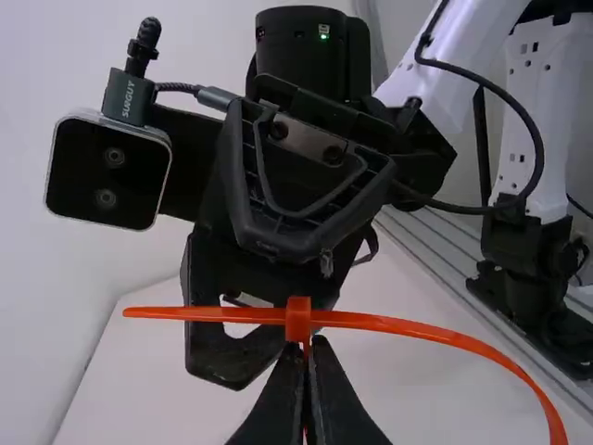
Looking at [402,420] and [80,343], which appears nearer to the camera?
[402,420]

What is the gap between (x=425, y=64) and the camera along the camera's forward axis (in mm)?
267

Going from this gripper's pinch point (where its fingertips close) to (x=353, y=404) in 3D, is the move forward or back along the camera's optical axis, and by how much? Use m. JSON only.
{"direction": "back", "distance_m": 0.033}

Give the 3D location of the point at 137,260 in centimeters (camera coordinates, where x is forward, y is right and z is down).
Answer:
(91.5, -42.4, 8.6)

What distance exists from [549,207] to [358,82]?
27.0 cm

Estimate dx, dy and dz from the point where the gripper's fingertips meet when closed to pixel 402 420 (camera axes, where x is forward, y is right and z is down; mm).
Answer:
(334, 117, 198)

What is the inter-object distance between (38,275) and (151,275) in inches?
11.11

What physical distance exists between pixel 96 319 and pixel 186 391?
1.244 ft

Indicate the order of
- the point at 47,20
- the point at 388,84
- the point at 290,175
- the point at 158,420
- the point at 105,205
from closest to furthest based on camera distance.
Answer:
the point at 290,175
the point at 105,205
the point at 388,84
the point at 158,420
the point at 47,20

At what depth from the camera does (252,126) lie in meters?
0.12

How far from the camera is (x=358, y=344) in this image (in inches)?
21.96

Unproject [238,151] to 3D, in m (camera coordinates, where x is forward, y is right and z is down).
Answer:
(0.110, -0.020, -0.023)

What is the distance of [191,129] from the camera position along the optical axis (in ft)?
0.53

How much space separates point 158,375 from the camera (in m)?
0.62

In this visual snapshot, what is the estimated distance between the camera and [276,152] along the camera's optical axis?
0.13 m

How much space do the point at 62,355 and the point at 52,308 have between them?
3.62 inches

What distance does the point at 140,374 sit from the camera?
2.079 ft

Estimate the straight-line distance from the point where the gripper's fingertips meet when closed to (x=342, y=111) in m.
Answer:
0.11

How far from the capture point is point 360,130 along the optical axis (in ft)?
0.53

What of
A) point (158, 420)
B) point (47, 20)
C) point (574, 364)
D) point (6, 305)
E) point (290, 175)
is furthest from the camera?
point (47, 20)

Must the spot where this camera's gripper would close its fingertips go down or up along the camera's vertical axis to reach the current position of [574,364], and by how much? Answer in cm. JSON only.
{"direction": "down", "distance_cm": 11.7}

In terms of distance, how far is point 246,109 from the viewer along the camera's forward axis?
13.0cm

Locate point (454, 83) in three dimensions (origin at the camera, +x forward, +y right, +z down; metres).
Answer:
(0.267, 0.111, -0.106)

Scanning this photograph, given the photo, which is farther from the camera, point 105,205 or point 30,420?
point 30,420

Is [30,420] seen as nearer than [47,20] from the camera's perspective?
Yes

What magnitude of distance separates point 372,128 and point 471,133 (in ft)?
2.76

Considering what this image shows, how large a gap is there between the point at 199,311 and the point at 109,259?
36.23 inches
